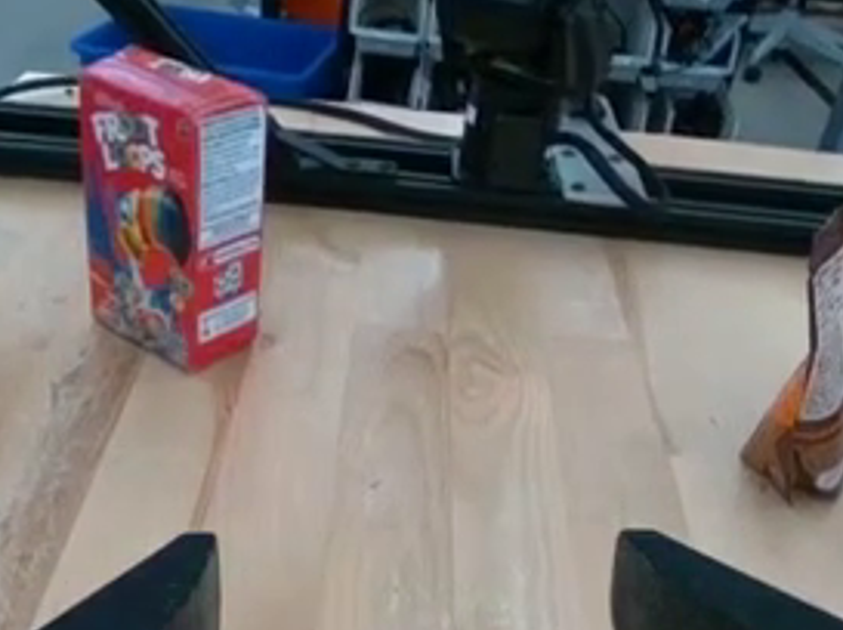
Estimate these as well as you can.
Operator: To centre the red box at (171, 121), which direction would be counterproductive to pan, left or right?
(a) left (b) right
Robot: b
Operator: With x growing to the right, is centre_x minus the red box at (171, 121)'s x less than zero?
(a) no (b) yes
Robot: a
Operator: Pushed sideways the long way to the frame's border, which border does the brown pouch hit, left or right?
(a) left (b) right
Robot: a
